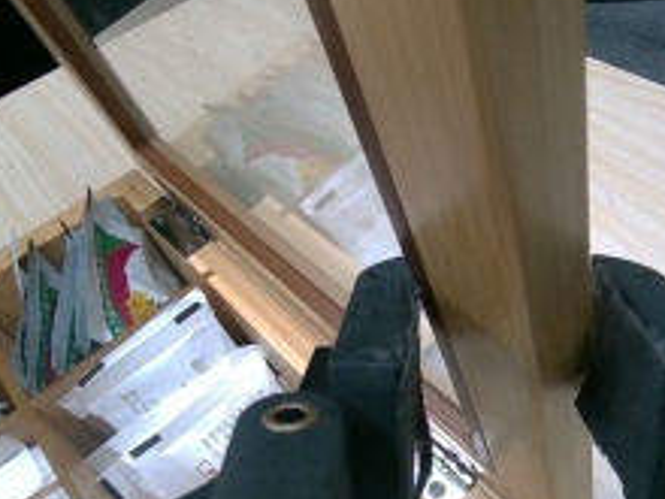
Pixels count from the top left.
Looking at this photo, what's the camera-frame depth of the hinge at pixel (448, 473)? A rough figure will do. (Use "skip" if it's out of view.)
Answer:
I'd estimate 7 inches.
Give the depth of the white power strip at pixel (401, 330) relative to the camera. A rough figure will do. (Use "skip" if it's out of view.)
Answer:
skip
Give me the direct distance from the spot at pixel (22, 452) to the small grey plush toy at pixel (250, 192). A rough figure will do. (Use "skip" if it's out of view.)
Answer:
skip
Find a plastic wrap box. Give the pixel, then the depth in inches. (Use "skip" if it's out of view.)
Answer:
skip
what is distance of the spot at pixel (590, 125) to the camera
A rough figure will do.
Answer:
Roughly 14 inches from the viewpoint.
